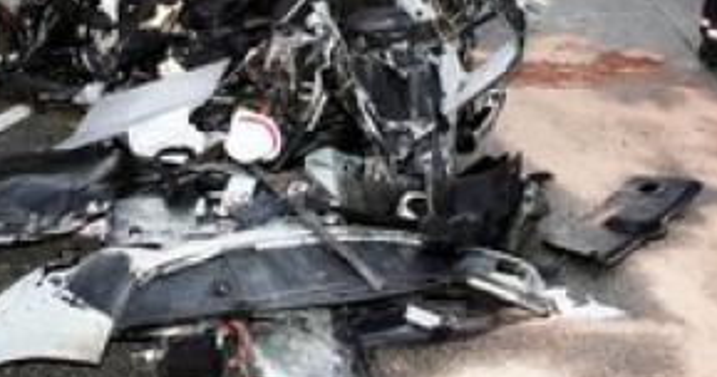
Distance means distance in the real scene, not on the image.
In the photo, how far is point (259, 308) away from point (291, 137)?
1.34m

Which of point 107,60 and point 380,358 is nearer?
point 380,358

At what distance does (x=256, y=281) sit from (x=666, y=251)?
2.15 metres

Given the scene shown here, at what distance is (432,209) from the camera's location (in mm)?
4246

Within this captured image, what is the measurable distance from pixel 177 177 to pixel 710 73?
5.37 meters

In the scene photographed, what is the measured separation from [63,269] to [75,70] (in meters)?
3.64

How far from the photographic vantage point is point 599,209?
516 centimetres

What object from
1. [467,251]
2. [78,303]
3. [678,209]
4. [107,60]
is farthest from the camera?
[107,60]

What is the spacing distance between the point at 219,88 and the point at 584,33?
5.96 metres

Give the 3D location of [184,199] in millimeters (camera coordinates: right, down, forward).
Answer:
(-802, 55, 4500)

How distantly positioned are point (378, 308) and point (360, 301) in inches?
5.8

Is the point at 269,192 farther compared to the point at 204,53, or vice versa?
the point at 204,53

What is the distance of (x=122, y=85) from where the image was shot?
6003mm

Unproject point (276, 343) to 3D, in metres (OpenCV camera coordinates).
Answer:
(-0.32, 0.60, 3.72)

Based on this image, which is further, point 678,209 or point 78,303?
point 678,209

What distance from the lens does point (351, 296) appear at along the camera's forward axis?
12.5ft

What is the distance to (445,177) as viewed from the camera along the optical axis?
14.1 ft

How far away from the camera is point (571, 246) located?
15.2 ft

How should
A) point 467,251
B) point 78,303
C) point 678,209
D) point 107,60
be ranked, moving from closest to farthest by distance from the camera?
point 78,303 → point 467,251 → point 678,209 → point 107,60

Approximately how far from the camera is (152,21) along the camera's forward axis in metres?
5.89

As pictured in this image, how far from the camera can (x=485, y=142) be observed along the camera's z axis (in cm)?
644

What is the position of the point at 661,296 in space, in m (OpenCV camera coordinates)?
(1.37, 0.49, 4.27)

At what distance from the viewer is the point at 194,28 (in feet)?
19.6
